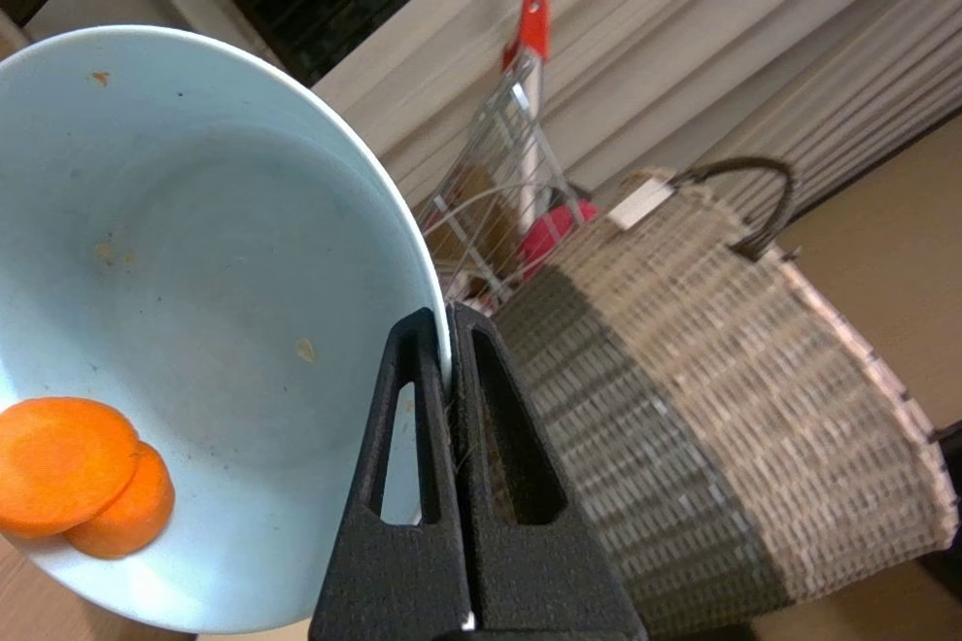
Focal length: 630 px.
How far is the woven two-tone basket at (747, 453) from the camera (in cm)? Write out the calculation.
Physical span ≈ 34.3 cm
Opposite edges: (623, 228), (825, 594)
Span in pixels = √((825 − 623)² + (594 − 228)²) = 418 px
Depth = focal length × physical span ÷ span in pixels = 630 × 34.3 ÷ 418 = 51.7 cm
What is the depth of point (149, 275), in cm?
26.3
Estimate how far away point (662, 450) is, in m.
0.508
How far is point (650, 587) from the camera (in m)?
0.537
